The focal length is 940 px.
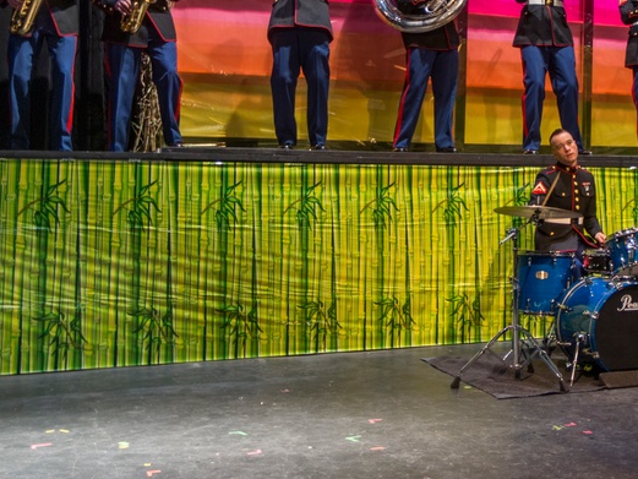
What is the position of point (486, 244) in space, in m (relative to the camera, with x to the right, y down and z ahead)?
(1.16, 0.04, 6.45)

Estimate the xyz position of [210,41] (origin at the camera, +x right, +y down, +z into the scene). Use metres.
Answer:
(-0.90, -1.65, 7.83)

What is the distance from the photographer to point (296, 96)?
808 centimetres

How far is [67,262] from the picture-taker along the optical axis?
567 centimetres

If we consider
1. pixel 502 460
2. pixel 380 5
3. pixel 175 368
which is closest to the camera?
pixel 502 460

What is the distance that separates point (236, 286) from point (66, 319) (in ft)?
3.28

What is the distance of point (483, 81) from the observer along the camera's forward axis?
8.69 m

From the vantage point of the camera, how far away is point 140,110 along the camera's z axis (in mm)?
7331

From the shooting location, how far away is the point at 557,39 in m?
7.18

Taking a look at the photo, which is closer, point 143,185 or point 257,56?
point 143,185

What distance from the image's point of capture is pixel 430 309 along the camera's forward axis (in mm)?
6361

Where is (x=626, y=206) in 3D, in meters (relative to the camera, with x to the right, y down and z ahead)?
(2.25, -0.24, 6.69)

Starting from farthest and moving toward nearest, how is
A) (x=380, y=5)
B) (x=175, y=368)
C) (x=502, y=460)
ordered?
1. (x=380, y=5)
2. (x=175, y=368)
3. (x=502, y=460)

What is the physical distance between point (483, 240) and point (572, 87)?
5.59 ft

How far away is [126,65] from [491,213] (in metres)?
2.69

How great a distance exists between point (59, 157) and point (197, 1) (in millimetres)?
2653

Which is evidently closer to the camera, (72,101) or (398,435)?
(398,435)

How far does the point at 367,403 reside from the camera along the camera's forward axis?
471 cm

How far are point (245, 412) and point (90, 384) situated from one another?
1.16m

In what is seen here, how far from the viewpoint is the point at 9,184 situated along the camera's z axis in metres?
5.57

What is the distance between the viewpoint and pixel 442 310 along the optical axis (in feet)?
20.9

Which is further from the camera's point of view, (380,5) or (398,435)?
(380,5)

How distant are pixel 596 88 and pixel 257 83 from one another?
11.3 ft
